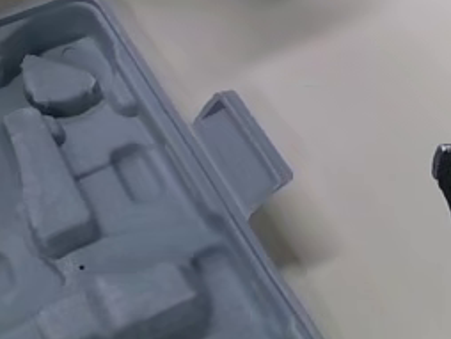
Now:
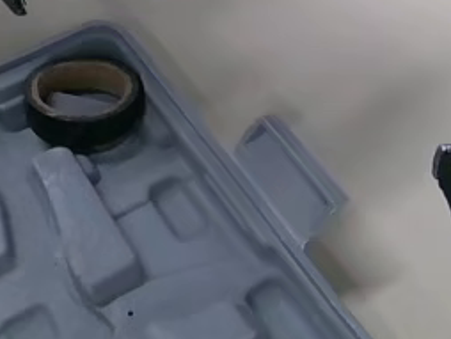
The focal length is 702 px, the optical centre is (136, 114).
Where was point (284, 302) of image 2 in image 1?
[227, 268]
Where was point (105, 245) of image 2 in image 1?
[64, 203]
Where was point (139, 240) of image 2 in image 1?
[96, 200]
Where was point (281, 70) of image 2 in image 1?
[250, 51]
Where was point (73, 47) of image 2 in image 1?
[52, 13]
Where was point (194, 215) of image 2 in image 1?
[151, 181]
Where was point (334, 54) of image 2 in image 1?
[303, 40]
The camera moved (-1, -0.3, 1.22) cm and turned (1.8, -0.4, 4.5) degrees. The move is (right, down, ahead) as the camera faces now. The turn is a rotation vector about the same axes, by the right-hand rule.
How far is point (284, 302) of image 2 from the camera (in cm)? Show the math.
In image 1: (227, 268)
Lens distortion: small
Corrected for the turn = (227, 268) rotated by (-1.8, 0.4, -4.5) degrees = (245, 284)
Parallax in x = 245 − 284 = -39 px
Pixels from centre = 245 − 136 = 109 px
Depth = (focal length × move right − pixels from centre × move ahead) ÷ parallax = (702 × (-1) − 109 × 1.22) ÷ (-39) = (-702 − 132.98) ÷ (-39) = -834.98 ÷ (-39) = 21.4 cm
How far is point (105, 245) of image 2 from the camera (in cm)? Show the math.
In image 1: (64, 203)
Lens distortion: small
Corrected for the turn = (64, 203) rotated by (-1.8, 0.4, -4.5) degrees = (77, 231)
Parallax in x = 77 − 105 = -28 px
Pixels from centre = 77 − 136 = -59 px
Depth = (focal length × move right − pixels from centre × move ahead) ÷ parallax = (702 × (-1) − (-59) × 1.22) ÷ (-28) = (-702 − (-71.98)) ÷ (-28) = -630.02 ÷ (-28) = 22.5 cm
